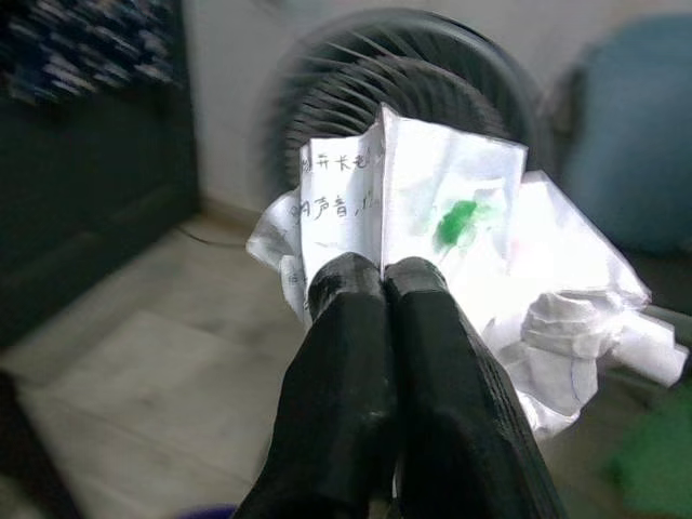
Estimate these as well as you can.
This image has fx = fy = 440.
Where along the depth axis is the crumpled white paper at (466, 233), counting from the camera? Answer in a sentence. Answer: In this image, the depth of the crumpled white paper at (466, 233) is roughly 0.128 meters.
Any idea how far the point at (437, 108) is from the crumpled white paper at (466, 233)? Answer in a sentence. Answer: A string stretched from the point at (437, 108) to the crumpled white paper at (466, 233) would measure 0.265 meters.
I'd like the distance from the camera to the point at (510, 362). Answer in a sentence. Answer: In this image, the depth of the point at (510, 362) is roughly 0.121 meters.
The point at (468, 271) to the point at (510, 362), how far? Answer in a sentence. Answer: The direct distance between the point at (468, 271) and the point at (510, 362) works out to 0.027 meters.
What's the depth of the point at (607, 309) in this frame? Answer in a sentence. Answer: The point at (607, 309) lies at roughly 0.120 meters from the camera.
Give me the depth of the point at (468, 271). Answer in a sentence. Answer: Seen from the camera, the point at (468, 271) lies at a depth of 0.128 meters.
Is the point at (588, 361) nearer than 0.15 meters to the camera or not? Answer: yes
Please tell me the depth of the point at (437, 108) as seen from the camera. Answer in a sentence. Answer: The camera is separated from the point at (437, 108) by 0.364 meters.
